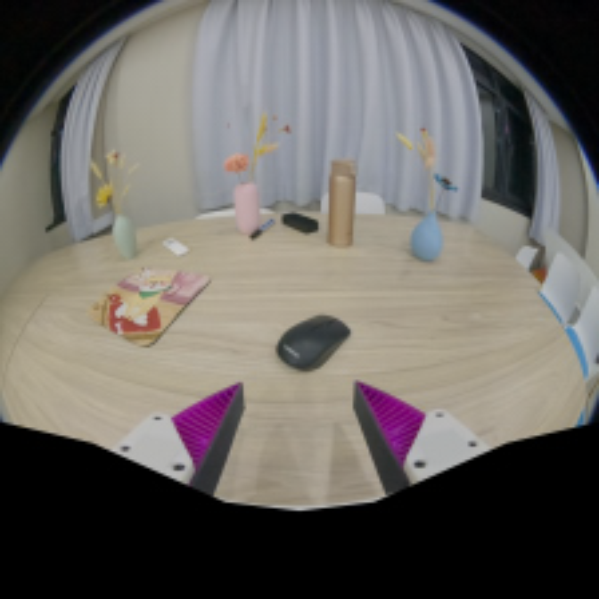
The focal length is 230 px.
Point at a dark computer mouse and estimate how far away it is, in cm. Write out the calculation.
Location: (308, 343)
Opposite edges: (297, 326), (327, 357)
Size in pixels = √((327 - 297)² + (357 - 326)²) = 43 px
True size ≈ 5.3 cm
Depth = focal length · true size / size in pixels = 230 · 5.3 / 43 = 28.3 cm
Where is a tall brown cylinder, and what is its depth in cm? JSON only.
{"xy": [340, 183], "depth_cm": 47.5}
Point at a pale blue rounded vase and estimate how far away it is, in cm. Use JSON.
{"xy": [426, 239], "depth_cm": 48.1}
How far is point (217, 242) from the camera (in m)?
0.607
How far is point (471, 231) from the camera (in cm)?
81.1
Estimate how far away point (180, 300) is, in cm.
38.7
